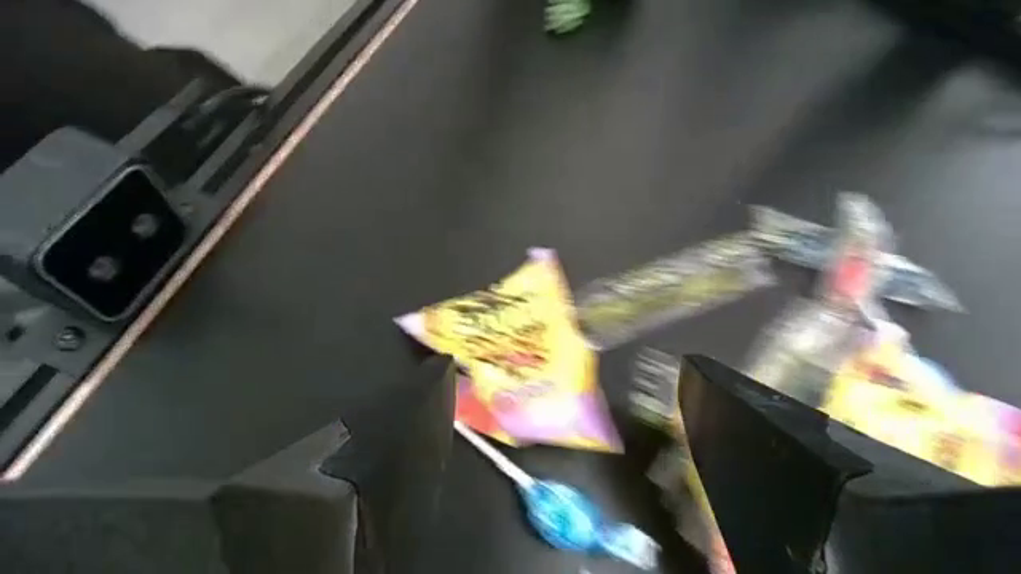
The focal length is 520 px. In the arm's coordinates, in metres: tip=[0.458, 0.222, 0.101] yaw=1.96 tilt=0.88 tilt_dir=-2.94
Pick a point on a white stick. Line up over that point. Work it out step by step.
White stick: at (495, 455)
Spot straight below the gripper: (494, 456)
Gap right in the image: about -0.001 m
Gap up in the image: about 0.000 m
Image right, in the arm's axes = (cos(yaw), sin(yaw)) = (cos(1.96), sin(1.96)) = (-0.379, 0.925)
Image up, in the arm's axes = (-sin(yaw), cos(yaw)) = (-0.925, -0.379)
Move = gap right * image right + gap up * image up = -0.001 * (-0.379, 0.925) + 0.000 * (-0.925, -0.379) = (0.000, -0.001) m
Goal = tip + move = (0.458, 0.222) + (0.000, -0.001) = (0.458, 0.221) m
Length of the move = sqrt(0.000^2 + (-0.001)^2) = 0.001 m
Lined up before moving (within 0.02 m)? 0.001 < 0.02, so yes
